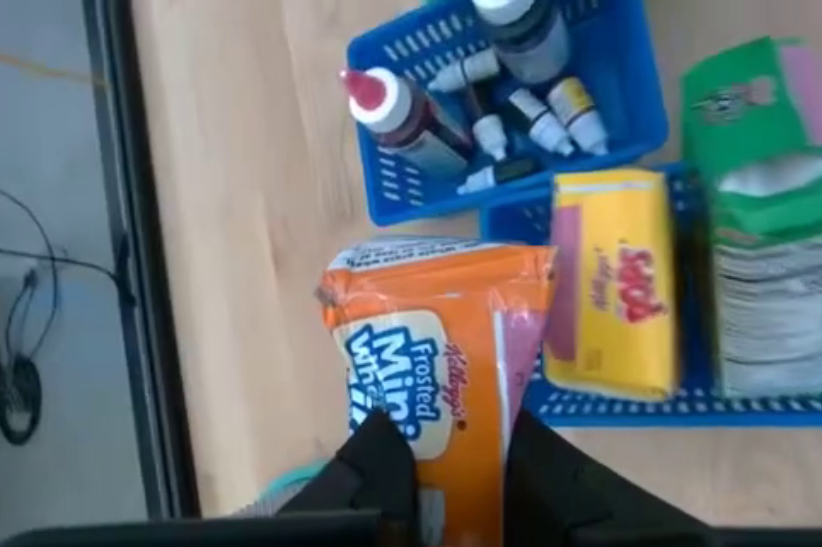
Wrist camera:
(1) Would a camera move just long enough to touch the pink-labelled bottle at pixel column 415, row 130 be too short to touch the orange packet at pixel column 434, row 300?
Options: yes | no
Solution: no
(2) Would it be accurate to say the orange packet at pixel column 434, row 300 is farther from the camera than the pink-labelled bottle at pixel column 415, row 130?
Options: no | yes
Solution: no
